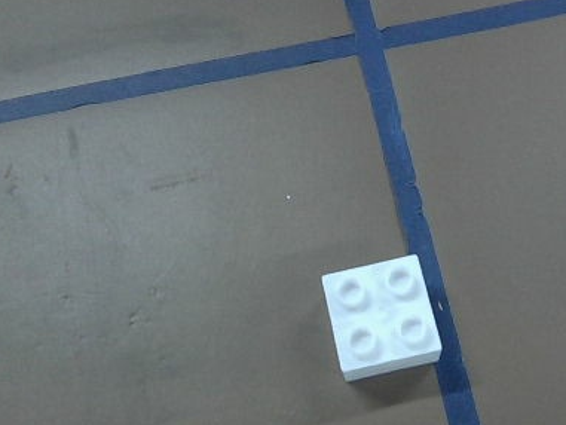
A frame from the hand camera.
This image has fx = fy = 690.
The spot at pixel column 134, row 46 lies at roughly 289 mm from the camera.
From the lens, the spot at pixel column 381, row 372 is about 222 mm away.
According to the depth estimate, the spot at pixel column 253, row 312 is 240 mm from the camera.
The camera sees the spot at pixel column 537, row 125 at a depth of 254 mm.
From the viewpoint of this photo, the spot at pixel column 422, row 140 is 257 mm away.
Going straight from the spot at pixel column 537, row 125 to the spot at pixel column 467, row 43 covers 44 mm.
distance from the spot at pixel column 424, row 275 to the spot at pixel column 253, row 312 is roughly 61 mm
